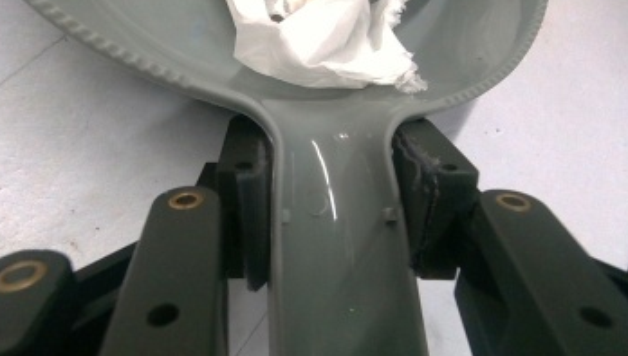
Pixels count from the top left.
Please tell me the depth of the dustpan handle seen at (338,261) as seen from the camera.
Approximately 9 centimeters
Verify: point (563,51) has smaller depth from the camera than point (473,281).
No
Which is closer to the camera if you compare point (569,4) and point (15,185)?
Point (15,185)
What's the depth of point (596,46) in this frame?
Approximately 18 centimeters
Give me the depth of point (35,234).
Approximately 9 centimeters
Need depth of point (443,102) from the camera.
Approximately 11 centimeters
